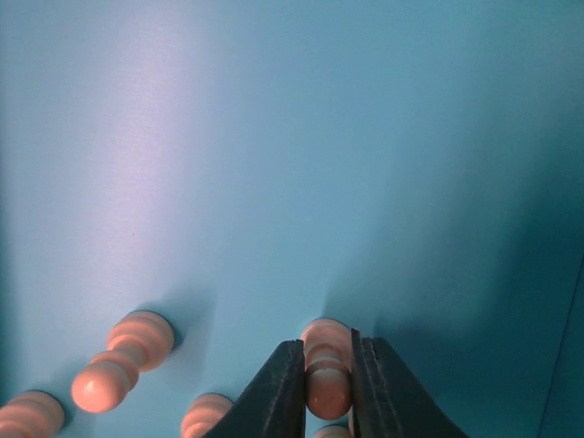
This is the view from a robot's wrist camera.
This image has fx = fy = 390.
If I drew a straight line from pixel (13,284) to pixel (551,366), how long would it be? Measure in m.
About 0.154 m
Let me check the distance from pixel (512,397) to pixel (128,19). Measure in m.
About 0.145 m
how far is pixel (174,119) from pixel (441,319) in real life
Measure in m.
About 0.089 m
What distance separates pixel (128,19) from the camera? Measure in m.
About 0.098 m
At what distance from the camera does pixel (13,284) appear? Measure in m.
About 0.114 m
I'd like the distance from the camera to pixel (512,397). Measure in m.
About 0.109 m
